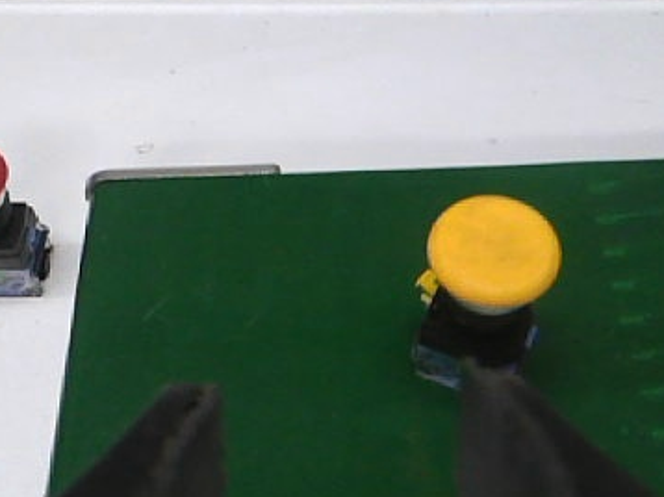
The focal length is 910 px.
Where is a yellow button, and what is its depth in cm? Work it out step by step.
Position in the image: (494, 251)
Edges: (449, 207), (538, 296)
Apparent span = √((538 - 449)² + (296 - 207)²) = 126 px
Actual span ≈ 3.9 cm
Depth = focal length × actual span / apparent span = 910 × 3.9 / 126 = 28.2 cm
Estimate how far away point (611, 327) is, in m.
0.331
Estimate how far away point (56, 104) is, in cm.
48.7
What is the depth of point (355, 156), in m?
0.464
